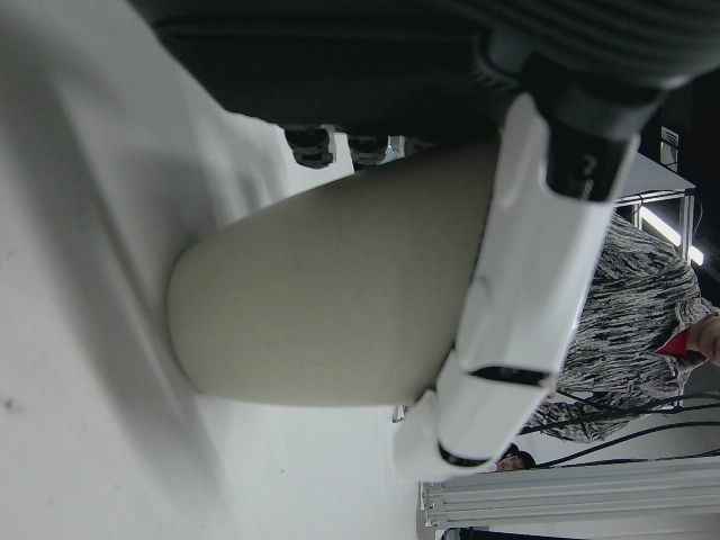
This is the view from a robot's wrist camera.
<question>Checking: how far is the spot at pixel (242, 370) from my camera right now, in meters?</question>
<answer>The camera is 0.141 meters from the spot at pixel (242, 370).</answer>
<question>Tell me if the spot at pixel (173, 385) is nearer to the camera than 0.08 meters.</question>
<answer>no</answer>
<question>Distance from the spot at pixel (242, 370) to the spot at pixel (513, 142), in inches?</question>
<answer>3.7 inches or so.</answer>
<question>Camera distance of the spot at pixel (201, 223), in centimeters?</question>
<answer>Close to 19.0 centimeters.</answer>
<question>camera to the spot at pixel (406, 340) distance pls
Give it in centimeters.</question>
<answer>Somewhere near 11.5 centimeters.</answer>
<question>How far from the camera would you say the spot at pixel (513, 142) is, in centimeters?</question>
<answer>About 8.1 centimeters.</answer>
